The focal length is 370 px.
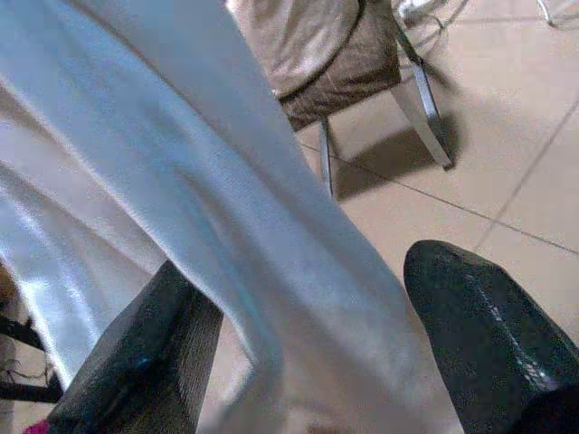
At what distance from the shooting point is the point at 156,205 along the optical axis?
7.9cm

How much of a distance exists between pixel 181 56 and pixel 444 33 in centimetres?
110.7

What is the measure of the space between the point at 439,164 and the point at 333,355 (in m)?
0.842

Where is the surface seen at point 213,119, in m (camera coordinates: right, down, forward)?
(-0.022, -0.026, 0.099)

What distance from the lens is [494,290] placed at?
2.71 inches

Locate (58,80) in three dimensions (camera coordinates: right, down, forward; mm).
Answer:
(-49, -28, 75)

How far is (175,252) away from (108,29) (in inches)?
2.23

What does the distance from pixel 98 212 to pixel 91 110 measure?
0.026 meters

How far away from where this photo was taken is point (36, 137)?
0.274ft

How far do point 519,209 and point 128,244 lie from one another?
84.8 cm

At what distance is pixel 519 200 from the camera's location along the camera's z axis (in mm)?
776

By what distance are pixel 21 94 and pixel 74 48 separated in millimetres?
17

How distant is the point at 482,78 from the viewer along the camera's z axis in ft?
2.955

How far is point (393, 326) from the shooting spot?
0.375 feet

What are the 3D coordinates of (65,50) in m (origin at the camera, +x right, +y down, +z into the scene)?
(-0.050, -0.036, 0.079)

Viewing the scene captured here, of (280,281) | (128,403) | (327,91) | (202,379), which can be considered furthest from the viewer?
(327,91)

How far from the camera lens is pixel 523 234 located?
748 mm

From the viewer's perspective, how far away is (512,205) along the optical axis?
0.778m

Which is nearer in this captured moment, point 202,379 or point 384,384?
point 202,379

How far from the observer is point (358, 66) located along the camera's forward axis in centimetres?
69.0

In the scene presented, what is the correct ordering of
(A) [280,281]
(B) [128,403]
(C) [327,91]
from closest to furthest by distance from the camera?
(B) [128,403] → (A) [280,281] → (C) [327,91]

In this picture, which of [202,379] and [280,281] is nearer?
[202,379]

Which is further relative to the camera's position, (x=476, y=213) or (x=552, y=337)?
(x=476, y=213)
